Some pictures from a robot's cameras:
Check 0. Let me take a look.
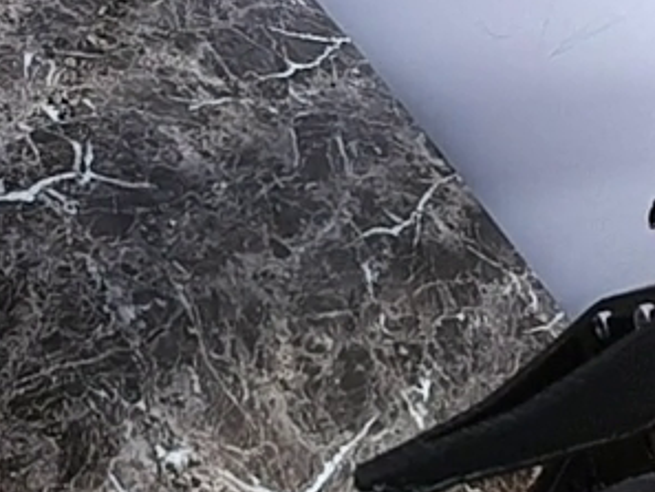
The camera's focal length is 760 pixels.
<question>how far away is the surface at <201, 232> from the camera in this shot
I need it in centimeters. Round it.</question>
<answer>around 45 centimeters</answer>
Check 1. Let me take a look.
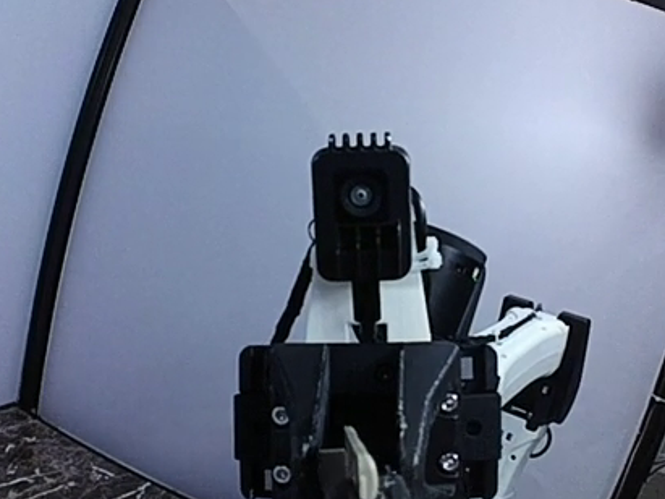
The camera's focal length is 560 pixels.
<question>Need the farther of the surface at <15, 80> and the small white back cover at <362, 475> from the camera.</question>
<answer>the surface at <15, 80></answer>
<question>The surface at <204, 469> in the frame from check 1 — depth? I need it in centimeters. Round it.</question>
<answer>around 87 centimeters</answer>
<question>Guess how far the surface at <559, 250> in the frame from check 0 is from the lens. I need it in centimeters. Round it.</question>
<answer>around 77 centimeters</answer>
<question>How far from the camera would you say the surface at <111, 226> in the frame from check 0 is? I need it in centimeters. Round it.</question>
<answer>around 41 centimeters</answer>
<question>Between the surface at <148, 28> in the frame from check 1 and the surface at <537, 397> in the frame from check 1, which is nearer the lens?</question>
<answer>the surface at <537, 397> in the frame from check 1</answer>
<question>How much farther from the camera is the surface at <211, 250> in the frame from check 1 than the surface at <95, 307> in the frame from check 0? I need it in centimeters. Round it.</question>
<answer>49 centimeters</answer>
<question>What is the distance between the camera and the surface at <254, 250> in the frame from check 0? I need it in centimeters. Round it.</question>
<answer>around 47 centimeters</answer>
